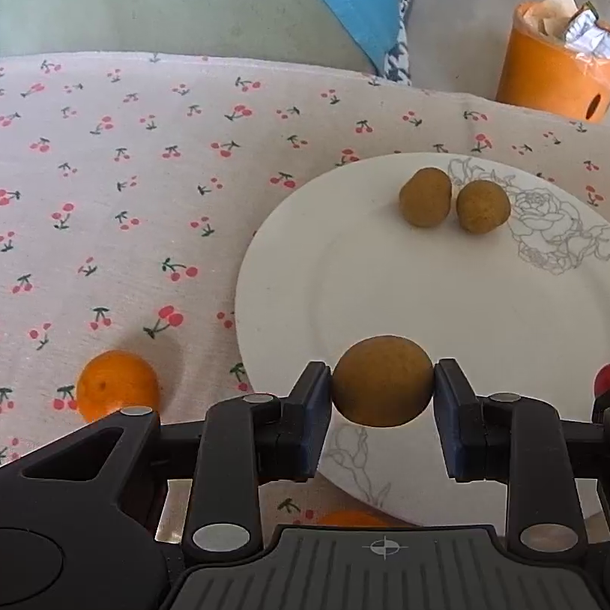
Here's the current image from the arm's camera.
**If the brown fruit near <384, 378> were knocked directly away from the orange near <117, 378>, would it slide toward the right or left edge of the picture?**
Right

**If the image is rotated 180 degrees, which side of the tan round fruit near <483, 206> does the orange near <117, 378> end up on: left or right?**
Right

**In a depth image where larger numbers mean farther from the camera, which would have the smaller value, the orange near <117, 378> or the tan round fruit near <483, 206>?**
The orange

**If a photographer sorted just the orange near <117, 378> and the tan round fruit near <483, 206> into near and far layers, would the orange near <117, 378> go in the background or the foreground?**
The foreground

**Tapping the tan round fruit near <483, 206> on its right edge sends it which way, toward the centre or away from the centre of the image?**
Toward the centre

